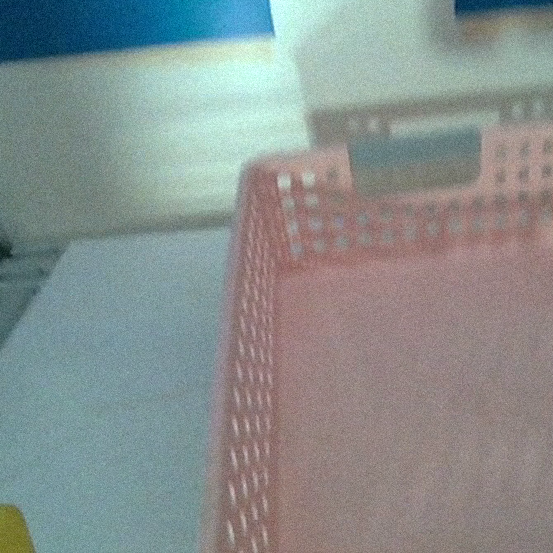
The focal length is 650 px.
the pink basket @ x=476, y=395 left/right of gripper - Right
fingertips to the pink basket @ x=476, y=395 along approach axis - 20.4 cm
